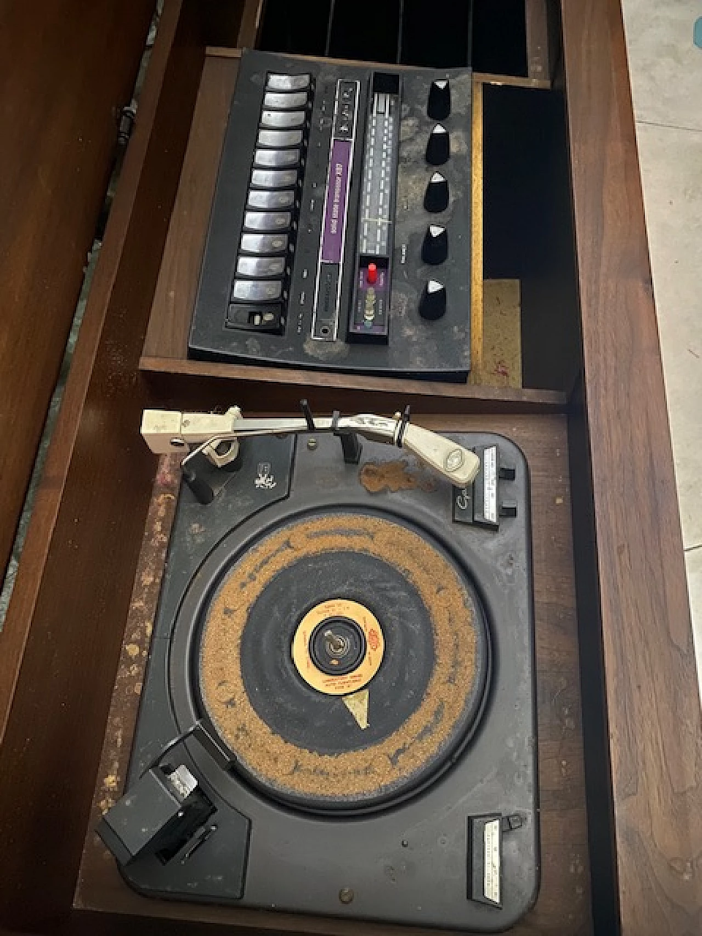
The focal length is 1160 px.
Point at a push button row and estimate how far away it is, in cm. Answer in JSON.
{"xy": [271, 207], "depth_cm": 118.8}
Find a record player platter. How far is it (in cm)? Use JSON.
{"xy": [344, 648], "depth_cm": 99.9}
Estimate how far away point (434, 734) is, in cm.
96.9
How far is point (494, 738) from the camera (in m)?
0.974
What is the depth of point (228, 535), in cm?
106.0
